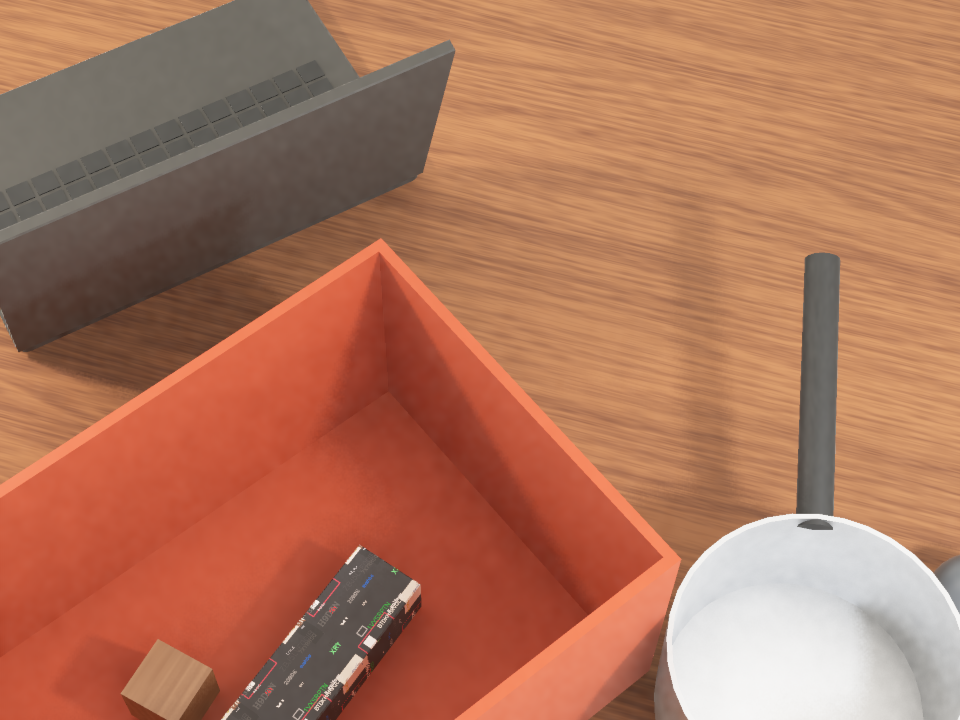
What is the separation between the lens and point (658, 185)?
1225 millimetres

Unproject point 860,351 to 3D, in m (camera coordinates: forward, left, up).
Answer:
(1.158, -0.259, 0.006)

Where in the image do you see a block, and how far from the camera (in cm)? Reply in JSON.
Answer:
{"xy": [170, 686], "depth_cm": 99.0}

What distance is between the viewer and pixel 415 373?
1.064 m

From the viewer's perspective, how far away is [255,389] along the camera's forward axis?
39.75 inches

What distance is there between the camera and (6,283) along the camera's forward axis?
1.020 m

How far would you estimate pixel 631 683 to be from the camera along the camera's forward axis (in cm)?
103.4

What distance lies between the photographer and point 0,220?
118.7 cm

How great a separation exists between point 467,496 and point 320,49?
380mm

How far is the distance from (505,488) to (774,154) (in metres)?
0.359

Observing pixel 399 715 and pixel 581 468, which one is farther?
pixel 399 715

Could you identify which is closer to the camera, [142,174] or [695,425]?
[142,174]

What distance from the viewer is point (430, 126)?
1.140 meters

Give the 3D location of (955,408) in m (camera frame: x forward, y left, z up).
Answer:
(1.136, -0.317, -0.032)

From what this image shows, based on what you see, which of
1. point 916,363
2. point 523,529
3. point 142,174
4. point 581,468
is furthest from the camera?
point 916,363

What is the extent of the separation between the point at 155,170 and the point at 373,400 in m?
0.228

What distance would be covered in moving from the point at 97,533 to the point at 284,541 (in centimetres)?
12.5

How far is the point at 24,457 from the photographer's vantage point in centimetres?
110.9
